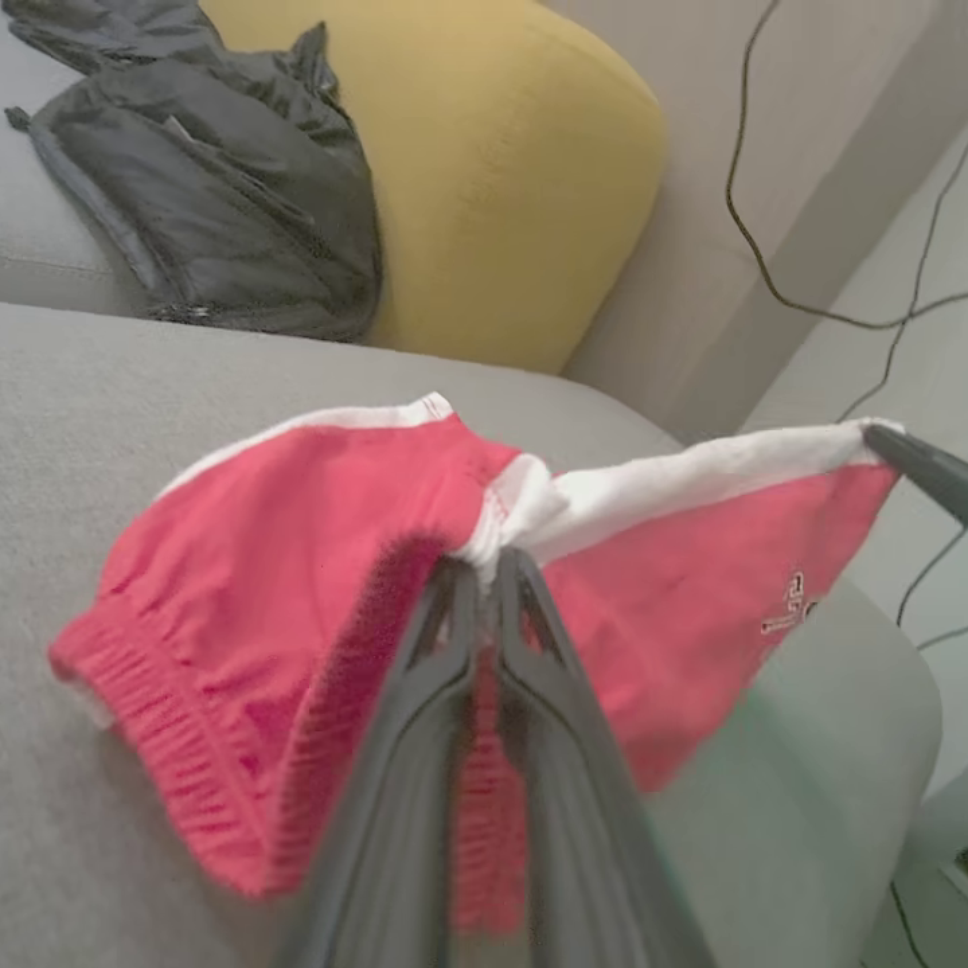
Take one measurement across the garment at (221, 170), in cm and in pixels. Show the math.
Real size ≈ 28.8 cm
Edge pixels: (47, 170), (369, 170)
Size in pixels = 369 − 47 = 322 px
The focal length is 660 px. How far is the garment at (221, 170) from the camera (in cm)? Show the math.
Distance = focal length × real size ÷ size in pixels = 660 × 28.8 ÷ 322 = 59.0 cm
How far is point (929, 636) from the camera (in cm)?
77.4
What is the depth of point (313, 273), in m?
0.588
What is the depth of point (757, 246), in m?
0.757
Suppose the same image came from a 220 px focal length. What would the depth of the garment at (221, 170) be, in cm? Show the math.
Distance = focal length × real size ÷ size in pixels = 220 × 28.8 ÷ 322 = 19.7 cm
